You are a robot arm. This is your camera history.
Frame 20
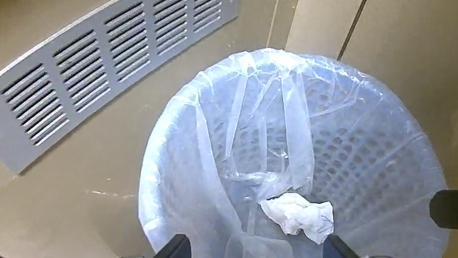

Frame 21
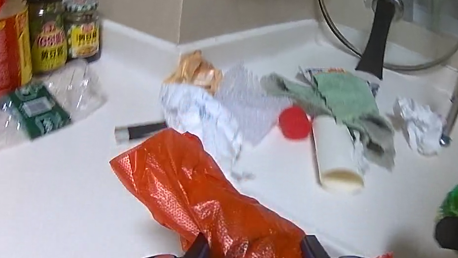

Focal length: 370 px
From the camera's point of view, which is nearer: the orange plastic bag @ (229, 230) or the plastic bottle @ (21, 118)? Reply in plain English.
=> The orange plastic bag, I think.
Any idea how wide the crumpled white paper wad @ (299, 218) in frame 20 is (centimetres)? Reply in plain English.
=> I'd put it at 5 centimetres.
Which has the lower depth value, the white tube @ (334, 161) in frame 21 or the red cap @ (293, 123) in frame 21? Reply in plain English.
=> Looks like the white tube.
